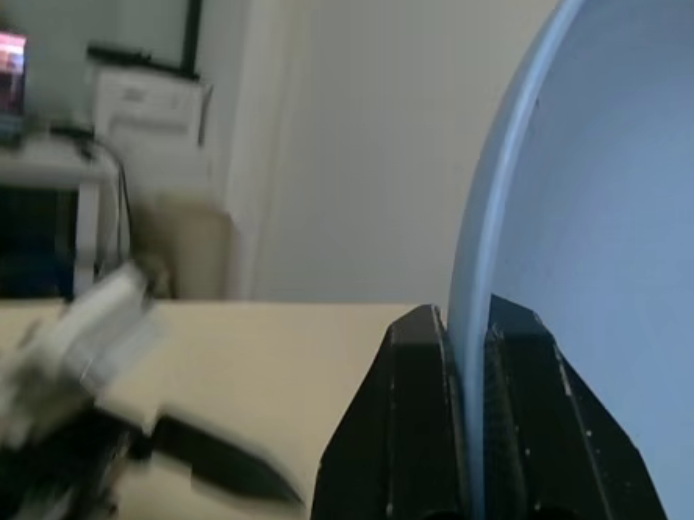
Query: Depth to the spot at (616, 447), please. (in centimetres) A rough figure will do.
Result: 6 cm
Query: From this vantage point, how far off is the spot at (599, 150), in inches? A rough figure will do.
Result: 5 in
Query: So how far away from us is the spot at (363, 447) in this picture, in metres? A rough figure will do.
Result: 0.06 m
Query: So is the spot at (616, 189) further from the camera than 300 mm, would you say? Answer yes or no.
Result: No
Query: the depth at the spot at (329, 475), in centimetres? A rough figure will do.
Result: 6 cm
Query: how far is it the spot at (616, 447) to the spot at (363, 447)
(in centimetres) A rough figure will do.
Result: 3 cm
